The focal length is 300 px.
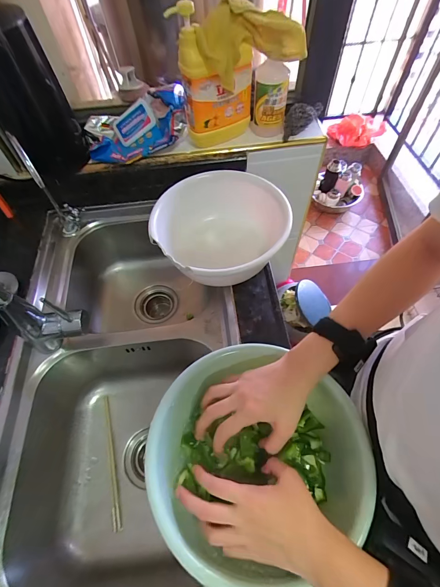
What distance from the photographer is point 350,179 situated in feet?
5.95

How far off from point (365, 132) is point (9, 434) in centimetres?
242.1

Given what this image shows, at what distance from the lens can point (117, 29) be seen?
2.968 ft

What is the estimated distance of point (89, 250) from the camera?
0.75 meters

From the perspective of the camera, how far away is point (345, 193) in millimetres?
1805

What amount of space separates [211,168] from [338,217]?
1.38 meters

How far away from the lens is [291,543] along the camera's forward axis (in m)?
0.28

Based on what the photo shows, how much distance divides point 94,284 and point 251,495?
0.63 meters

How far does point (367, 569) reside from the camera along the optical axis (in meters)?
0.25

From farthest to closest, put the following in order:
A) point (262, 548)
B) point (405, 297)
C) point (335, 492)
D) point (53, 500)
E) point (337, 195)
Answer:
point (337, 195) > point (53, 500) > point (335, 492) > point (405, 297) > point (262, 548)

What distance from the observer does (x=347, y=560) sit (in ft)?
0.85

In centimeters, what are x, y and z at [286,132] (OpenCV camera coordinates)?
(15.8, -38.5, 72.0)

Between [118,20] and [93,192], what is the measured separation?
0.57 m

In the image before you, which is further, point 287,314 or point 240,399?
point 287,314

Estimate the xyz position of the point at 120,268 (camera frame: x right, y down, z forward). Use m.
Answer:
(-0.263, -0.066, 0.796)

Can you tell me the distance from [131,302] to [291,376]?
566 mm

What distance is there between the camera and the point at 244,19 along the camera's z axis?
0.58 metres

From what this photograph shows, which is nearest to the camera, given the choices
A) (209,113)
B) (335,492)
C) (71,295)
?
(335,492)

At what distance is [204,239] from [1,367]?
1.423 feet

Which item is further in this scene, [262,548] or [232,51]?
[232,51]

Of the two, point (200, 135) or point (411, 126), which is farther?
point (411, 126)

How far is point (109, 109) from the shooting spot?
2.519 feet

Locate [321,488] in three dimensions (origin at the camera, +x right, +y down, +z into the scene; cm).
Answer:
(12.7, 24.4, 37.7)
